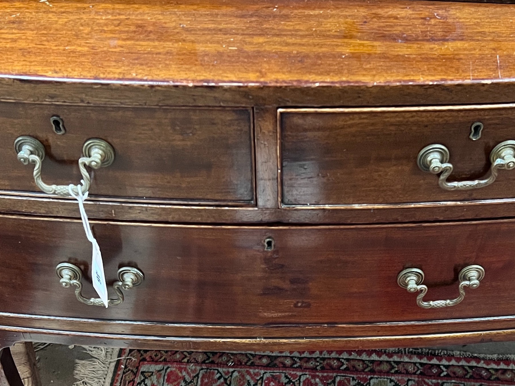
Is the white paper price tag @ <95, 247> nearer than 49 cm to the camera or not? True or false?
False.
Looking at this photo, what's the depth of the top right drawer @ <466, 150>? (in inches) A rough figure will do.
30 in or so.
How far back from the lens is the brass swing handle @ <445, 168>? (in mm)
About 742 mm.
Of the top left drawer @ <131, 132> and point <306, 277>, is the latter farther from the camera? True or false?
True.
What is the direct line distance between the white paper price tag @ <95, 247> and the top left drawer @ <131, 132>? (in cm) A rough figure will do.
roughly 13 cm
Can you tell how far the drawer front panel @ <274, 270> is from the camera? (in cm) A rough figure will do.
85 cm, roughly.
